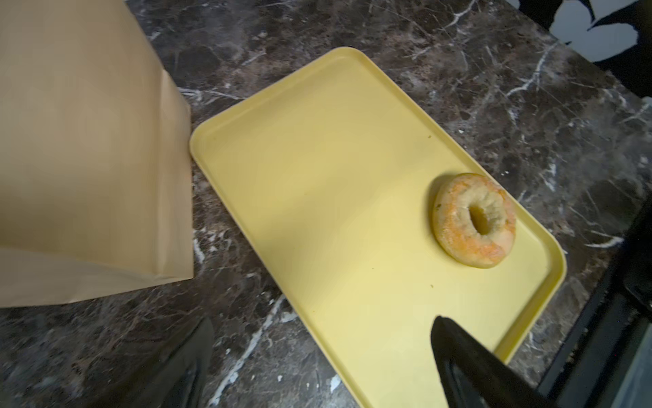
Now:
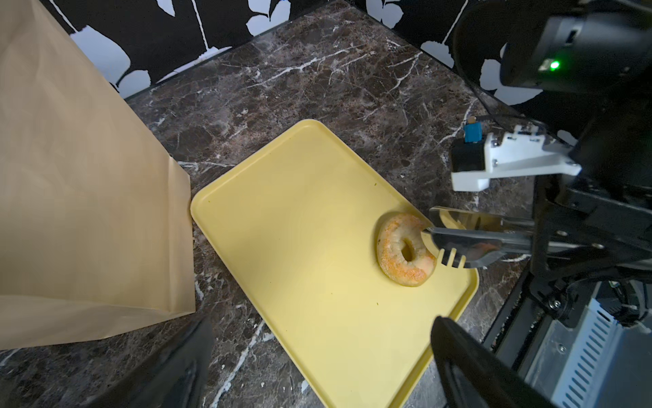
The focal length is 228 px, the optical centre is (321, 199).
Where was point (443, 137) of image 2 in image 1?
[511, 89]
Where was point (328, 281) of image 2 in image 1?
[368, 252]
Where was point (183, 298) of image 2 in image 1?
[176, 258]
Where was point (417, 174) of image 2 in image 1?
[479, 131]
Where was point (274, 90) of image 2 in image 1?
[300, 12]
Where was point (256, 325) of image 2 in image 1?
[273, 300]
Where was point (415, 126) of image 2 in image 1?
[476, 72]
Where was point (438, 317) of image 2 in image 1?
on the gripper
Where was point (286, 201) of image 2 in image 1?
[315, 148]
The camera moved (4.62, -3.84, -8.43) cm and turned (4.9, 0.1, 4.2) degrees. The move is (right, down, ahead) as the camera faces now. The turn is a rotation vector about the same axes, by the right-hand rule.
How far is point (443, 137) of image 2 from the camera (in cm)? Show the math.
Match in image 1: (511, 89)
Lens distortion: small, but non-square pixels can throw off triangulation
Depth by eye ≈ 47.2 cm
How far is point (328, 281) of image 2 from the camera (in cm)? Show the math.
Match in image 1: (368, 252)
Lens distortion: small
Corrected for the turn = (368, 252) rotated by (-4.9, -0.1, -4.2) degrees = (373, 269)
Disparity in x = 373 - 328 = 45 px
Pixels from centre = 373 - 321 = 52 px
Depth = (focal length · move right - pixels from centre · move ahead) / disparity = (228 · 4.62 - 52 · (-8.43)) / 45 = (1053.36 - (-438.36)) / 45 = 1491.72 / 45 = 33.1 cm
